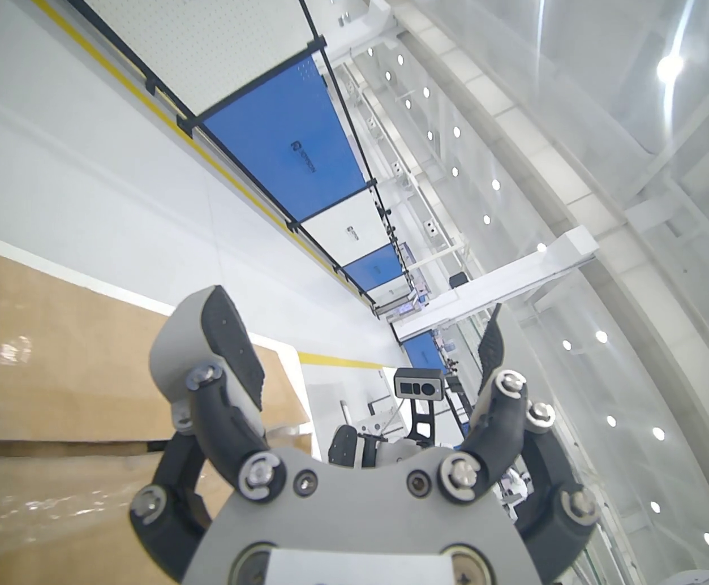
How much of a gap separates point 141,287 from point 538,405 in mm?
1359

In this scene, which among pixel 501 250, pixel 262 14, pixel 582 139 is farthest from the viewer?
pixel 501 250

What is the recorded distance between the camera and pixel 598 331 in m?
5.299

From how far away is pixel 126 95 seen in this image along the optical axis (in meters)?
1.437

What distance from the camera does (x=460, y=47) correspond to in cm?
600.2

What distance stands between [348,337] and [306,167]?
6.771ft

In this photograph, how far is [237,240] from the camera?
194.8 cm

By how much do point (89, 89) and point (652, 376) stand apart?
26.493 ft

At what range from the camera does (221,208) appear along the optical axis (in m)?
1.923

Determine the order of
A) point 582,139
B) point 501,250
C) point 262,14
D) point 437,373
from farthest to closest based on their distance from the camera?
point 501,250
point 582,139
point 262,14
point 437,373

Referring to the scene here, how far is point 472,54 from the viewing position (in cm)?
583.4

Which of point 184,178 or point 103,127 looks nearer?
point 103,127

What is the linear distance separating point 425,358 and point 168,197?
6174 millimetres

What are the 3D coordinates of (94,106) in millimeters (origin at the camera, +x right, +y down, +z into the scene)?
(-1229, -879, 1197)

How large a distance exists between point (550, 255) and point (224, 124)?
5.665 meters

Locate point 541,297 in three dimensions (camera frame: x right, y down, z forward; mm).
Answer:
(4615, 133, 6463)

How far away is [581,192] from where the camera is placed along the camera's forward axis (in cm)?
480.1

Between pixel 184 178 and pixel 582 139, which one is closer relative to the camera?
pixel 184 178

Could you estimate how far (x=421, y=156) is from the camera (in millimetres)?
7840

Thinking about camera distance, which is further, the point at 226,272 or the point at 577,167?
the point at 577,167

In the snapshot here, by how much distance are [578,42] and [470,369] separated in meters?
6.979

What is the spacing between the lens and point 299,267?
2.883 m

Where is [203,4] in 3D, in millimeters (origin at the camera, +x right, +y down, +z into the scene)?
(-852, -1608, 1394)
